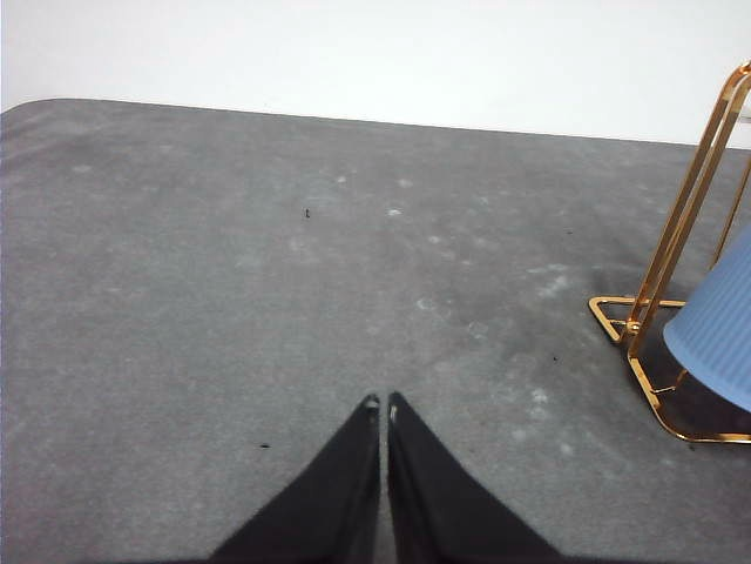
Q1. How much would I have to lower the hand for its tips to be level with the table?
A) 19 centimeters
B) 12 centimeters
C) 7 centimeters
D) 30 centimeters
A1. B)

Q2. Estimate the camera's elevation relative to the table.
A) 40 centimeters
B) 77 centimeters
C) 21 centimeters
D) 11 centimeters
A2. C)

